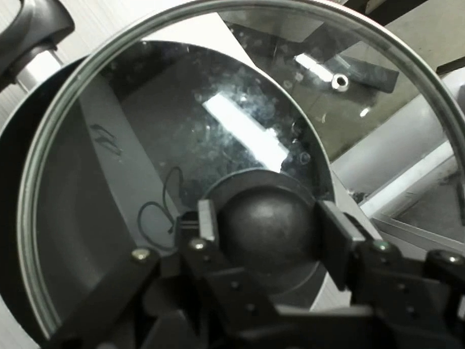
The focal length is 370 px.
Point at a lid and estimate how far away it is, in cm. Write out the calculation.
Location: (246, 131)
Opposite edges: (22, 184), (460, 113)
Span in the image = √((460 - 22)² + (184 - 113)²) = 444 px
Real span ≈ 24.3 cm
Distance = focal length × real span / span in the image = 370 × 24.3 / 444 = 20.2 cm
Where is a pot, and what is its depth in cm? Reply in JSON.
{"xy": [3, 202], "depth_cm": 26.3}
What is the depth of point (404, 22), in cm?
129.0
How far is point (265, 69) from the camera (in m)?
0.21
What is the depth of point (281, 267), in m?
0.15
